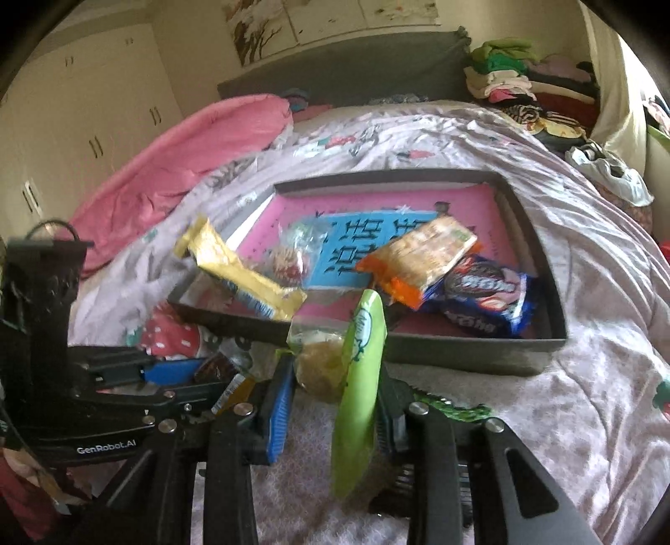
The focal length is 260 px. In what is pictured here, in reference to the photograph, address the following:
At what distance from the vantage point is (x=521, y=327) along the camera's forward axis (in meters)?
0.110

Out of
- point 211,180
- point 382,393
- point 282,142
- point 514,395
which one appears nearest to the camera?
point 382,393

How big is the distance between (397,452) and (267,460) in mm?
39

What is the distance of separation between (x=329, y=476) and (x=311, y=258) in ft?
0.517

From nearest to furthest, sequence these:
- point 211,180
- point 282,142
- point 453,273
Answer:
1. point 453,273
2. point 211,180
3. point 282,142

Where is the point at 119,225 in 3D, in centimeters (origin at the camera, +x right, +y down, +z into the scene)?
(-57.3, -18.2, 49.8)

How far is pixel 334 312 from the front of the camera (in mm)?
182

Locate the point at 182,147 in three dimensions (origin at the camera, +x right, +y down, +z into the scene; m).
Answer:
(-0.471, -0.458, 0.613)

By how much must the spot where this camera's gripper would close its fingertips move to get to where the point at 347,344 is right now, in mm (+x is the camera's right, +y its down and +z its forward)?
(4, -18, -38)

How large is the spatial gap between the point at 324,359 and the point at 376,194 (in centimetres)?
24.7

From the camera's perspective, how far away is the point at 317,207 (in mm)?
307

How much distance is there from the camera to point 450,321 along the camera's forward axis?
0.462 feet

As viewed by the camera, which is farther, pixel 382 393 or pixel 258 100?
pixel 258 100

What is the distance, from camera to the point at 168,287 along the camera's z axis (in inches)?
10.70

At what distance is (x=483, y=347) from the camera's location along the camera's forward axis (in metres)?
0.110

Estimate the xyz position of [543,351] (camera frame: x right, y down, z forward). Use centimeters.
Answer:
(10.9, 3.0, 9.7)

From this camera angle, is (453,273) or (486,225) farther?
(486,225)

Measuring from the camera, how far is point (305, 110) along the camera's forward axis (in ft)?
4.982

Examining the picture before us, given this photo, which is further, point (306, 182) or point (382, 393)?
point (306, 182)

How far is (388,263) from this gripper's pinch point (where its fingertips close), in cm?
6.5

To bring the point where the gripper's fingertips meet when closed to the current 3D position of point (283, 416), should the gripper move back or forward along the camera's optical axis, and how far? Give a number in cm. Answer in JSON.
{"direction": "back", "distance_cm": 4.5}

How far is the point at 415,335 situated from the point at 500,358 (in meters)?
0.050

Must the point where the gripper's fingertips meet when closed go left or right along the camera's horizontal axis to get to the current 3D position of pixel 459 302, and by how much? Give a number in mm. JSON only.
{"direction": "right", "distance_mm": 70}

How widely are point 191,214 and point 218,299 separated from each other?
0.295 metres

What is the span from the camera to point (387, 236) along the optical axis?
230 mm

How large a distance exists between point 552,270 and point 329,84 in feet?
7.007

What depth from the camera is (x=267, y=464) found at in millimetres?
65
